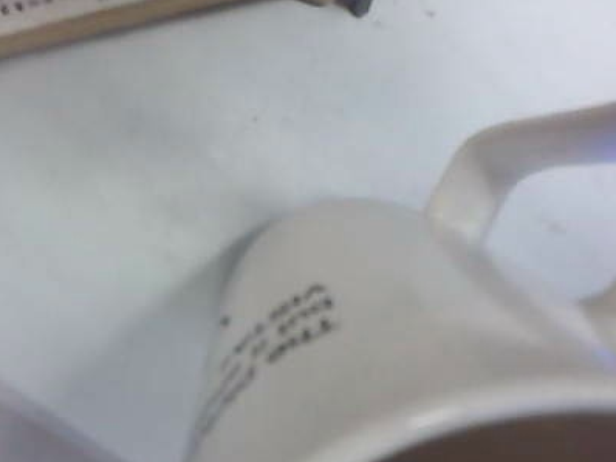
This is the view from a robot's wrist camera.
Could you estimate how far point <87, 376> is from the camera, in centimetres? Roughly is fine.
18 cm
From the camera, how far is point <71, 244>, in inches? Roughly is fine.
7 in
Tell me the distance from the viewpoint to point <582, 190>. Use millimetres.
228 mm
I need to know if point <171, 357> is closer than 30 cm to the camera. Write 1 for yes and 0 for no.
1
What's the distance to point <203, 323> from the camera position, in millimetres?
185 mm
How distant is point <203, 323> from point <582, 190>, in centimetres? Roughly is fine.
13 cm
